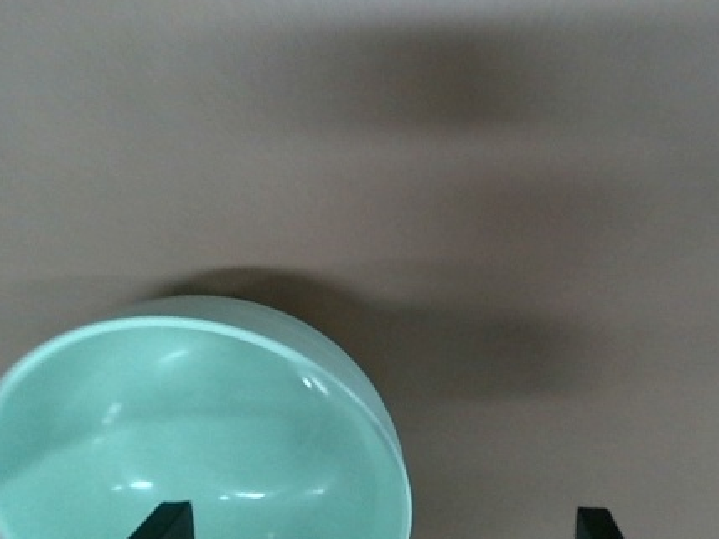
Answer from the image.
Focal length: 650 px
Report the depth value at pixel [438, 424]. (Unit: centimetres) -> 25.4cm.
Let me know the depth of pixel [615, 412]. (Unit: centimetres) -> 24.4cm.
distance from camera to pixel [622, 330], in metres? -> 0.231m.
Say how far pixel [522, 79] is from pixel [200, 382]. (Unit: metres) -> 0.157m.
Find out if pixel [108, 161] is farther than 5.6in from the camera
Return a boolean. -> True
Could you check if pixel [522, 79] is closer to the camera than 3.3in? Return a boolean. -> False
